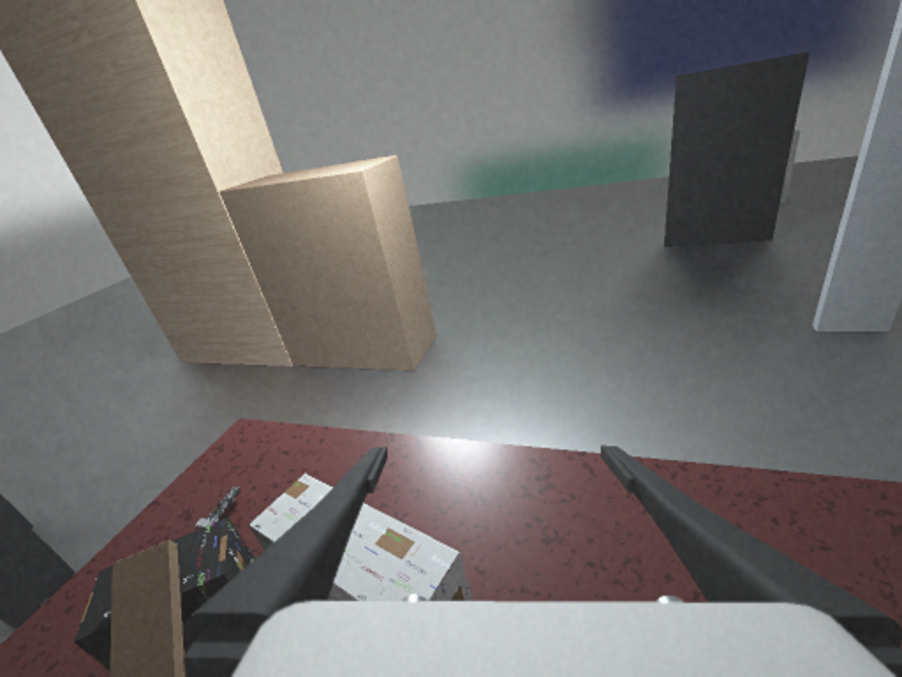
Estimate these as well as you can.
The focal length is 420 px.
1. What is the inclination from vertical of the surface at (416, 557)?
about 90 deg
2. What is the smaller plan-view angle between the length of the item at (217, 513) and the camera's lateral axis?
about 77 deg
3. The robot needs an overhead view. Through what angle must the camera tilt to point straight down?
about 61 deg
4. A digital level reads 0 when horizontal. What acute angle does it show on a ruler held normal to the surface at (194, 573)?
about 90 deg
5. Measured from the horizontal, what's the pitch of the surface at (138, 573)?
about 25 deg
